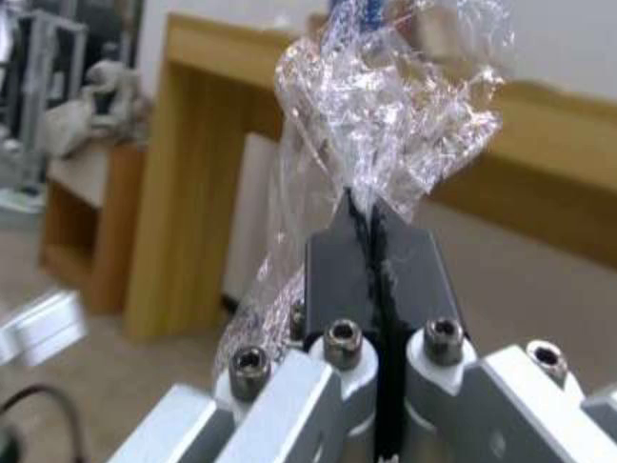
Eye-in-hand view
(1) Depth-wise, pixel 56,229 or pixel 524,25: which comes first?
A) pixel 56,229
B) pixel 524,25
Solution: B
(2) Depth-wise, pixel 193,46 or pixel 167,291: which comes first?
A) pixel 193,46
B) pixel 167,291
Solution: A
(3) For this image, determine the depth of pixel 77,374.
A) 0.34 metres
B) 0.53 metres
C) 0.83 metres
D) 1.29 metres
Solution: D
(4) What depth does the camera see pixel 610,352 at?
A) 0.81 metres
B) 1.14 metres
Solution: B
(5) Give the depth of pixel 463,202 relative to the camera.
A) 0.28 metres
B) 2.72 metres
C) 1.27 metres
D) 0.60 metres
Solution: C
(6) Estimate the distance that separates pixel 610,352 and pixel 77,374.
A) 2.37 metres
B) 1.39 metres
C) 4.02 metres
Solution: B
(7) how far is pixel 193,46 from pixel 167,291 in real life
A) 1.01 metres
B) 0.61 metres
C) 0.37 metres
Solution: B
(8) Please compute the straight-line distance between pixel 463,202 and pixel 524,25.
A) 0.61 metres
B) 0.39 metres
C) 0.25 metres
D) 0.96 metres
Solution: B
